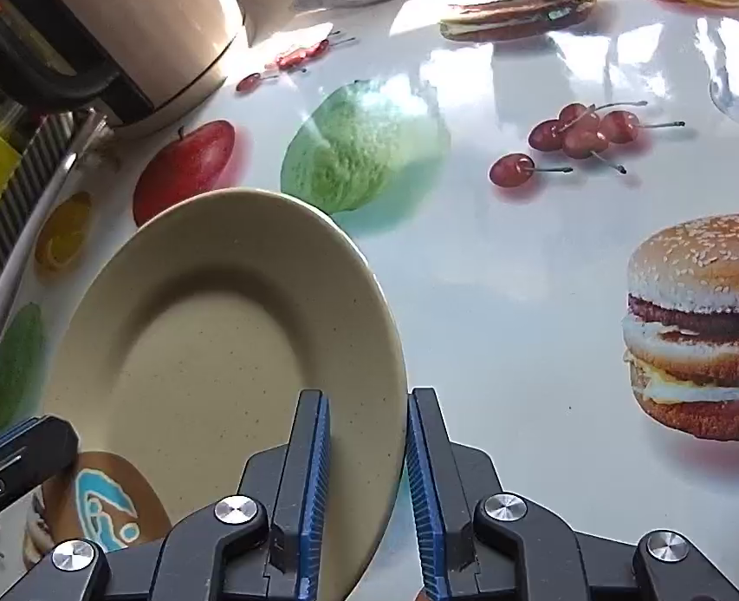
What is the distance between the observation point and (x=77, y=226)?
341 millimetres

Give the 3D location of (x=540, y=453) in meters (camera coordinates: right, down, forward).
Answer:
(0.054, 0.049, 0.159)

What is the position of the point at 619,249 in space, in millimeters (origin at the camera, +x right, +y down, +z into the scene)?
(90, -17, 177)

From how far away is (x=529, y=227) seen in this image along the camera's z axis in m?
0.196

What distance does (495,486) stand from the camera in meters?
0.088

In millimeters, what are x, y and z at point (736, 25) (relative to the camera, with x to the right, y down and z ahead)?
(186, -133, 193)

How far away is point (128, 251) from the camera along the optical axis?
0.562 feet

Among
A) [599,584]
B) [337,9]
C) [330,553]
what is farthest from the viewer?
[337,9]

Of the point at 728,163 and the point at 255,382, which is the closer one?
the point at 255,382

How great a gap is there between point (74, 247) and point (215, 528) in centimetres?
32.0

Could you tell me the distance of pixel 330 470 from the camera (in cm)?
11.9

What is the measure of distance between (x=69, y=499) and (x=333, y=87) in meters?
0.248

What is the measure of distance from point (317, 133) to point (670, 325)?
19.7 cm

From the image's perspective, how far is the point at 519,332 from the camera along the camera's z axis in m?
0.180

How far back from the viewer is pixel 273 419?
5.38 inches

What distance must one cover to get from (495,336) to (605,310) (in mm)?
40

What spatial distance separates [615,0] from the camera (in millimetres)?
233

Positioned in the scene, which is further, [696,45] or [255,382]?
[696,45]

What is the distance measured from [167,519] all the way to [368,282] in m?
0.092

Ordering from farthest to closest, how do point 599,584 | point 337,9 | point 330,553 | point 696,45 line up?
point 337,9 > point 696,45 > point 330,553 > point 599,584

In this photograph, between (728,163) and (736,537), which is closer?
(736,537)

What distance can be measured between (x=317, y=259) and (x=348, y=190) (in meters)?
0.111

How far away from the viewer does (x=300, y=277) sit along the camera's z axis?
14.3cm
